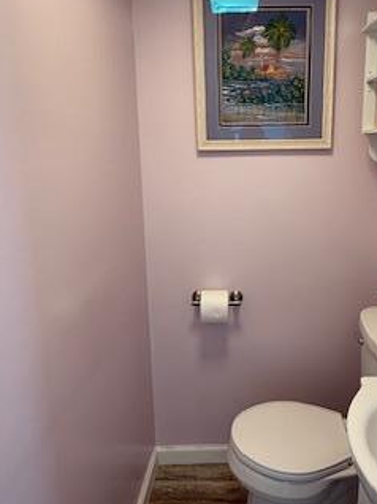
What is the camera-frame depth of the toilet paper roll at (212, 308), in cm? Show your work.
Opposite edges: (214, 289), (214, 323)
Real size across the line of sight: about 14.6 cm
Size in pixels = 323 - 289 = 34 px
Focal length: about 400 px
Depth = focal length * real size / size in pixels = 400 * 14.6 / 34 = 171.8 cm
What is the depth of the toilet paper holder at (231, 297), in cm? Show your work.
Opposite edges: (190, 298), (243, 297)
Real size across the line of sight: about 23.0 cm
Size in pixels = sqrt((243 - 190)^2 + (298 - 297)^2) = 53 px
Depth = focal length * real size / size in pixels = 400 * 23.0 / 53 = 173.6 cm
